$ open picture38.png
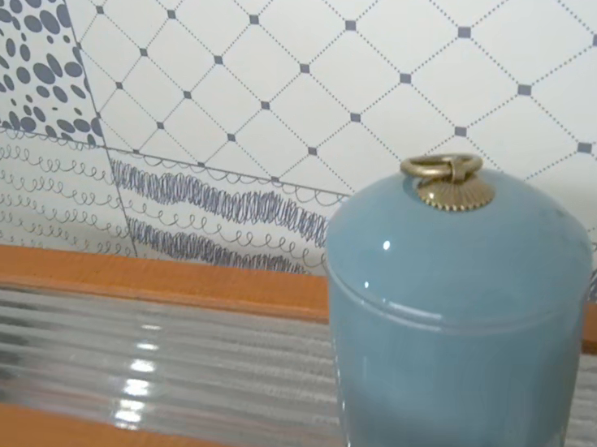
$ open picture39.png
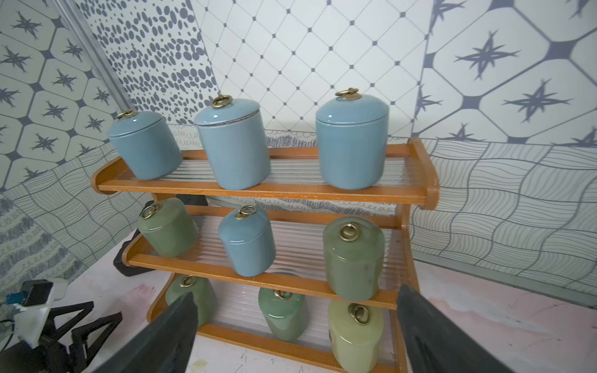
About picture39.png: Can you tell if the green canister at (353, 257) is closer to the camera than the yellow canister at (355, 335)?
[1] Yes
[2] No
[1]
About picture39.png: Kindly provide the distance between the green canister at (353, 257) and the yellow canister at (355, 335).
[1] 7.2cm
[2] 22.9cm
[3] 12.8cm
[3]
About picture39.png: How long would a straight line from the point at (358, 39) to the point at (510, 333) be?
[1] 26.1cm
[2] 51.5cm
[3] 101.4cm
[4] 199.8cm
[2]
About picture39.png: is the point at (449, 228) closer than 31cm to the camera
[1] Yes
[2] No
[2]
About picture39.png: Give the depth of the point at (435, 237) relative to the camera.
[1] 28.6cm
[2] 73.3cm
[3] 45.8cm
[3]
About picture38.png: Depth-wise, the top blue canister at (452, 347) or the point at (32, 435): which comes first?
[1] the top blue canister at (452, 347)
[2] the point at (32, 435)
[1]
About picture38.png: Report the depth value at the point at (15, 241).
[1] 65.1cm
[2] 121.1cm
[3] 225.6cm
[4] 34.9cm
[1]
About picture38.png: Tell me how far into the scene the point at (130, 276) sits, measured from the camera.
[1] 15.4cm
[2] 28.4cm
[2]
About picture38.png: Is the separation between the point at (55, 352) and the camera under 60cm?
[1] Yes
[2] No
[1]
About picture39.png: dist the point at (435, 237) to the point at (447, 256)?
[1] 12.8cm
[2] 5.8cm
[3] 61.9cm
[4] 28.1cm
[2]
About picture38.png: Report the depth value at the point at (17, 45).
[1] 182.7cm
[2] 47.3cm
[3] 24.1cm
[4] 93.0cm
[2]
